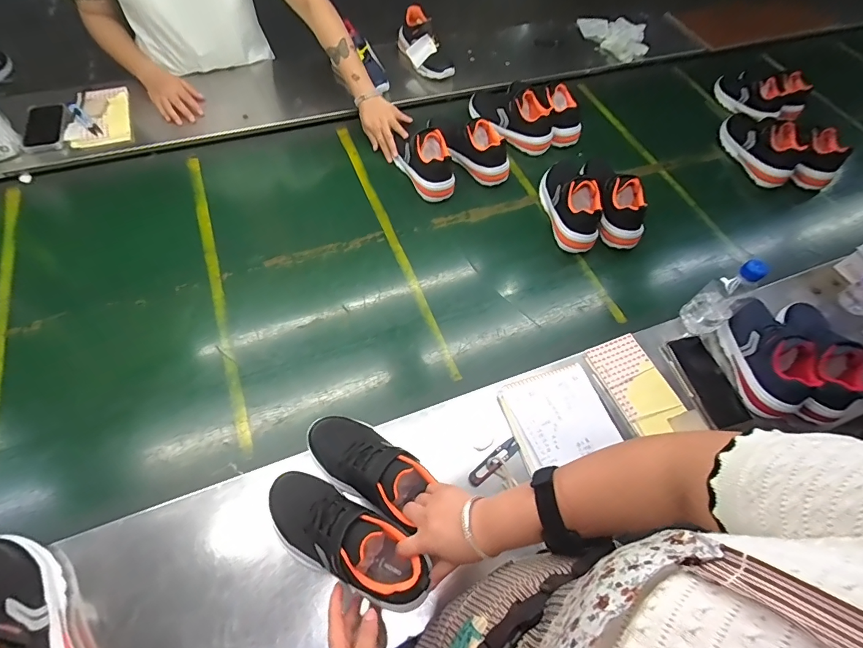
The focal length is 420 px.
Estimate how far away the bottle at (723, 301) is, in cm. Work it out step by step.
Opposite edges: (687, 332), (764, 261)
Actual size across the view ~ 18.0 cm
Apparent size = sqrt((764 - 687)**2 + (332 - 261)**2) = 105 px
Depth = focal length * actual size / apparent size = 420 * 18.0 / 105 = 72.0 cm
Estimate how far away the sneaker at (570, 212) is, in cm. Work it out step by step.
Opposite edges: (557, 162), (590, 249)
Actual size across the view ~ 20.0 cm
Apparent size = sqrt((590 - 557)**2 + (249 - 162)**2) = 93 px
Depth = focal length * actual size / apparent size = 420 * 20.0 / 93 = 90.3 cm
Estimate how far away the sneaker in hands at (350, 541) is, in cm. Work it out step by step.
Opposite edges: (269, 493), (428, 593)
Actual size across the view ~ 23.0 cm
Apparent size = sqrt((428 - 269)**2 + (593 - 493)**2) = 188 px
Depth = focal length * actual size / apparent size = 420 * 23.0 / 188 = 51.4 cm
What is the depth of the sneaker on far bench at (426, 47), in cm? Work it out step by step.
Opposite edges: (407, 8), (444, 79)
Actual size across the view ~ 21.6 cm
Apparent size = sqrt((444 - 407)**2 + (79 - 8)**2) = 80 px
Depth = focal length * actual size / apparent size = 420 * 21.6 / 80 = 113.4 cm
